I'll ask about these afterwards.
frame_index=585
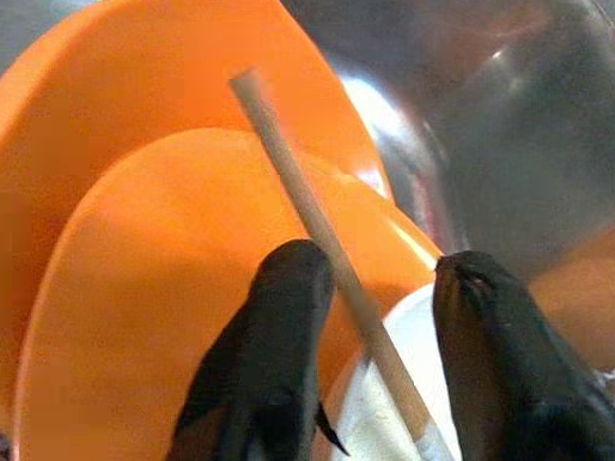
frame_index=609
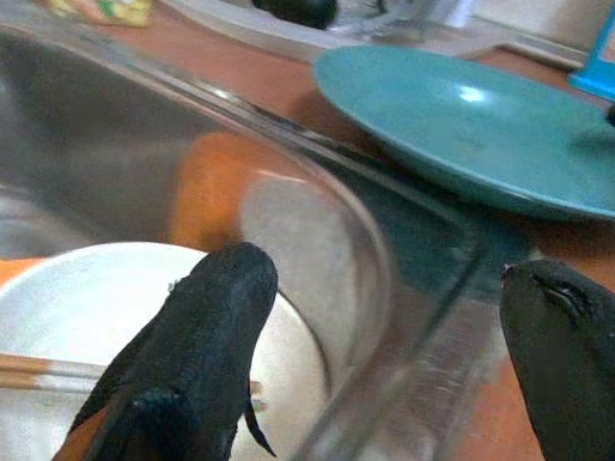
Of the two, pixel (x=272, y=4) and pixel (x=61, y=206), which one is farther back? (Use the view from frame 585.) pixel (x=272, y=4)
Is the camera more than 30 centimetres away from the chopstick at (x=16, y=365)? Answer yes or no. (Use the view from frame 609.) no
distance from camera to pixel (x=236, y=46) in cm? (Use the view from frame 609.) ~41.9 centimetres
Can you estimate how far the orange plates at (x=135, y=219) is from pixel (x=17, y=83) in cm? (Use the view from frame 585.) ~5.0 centimetres
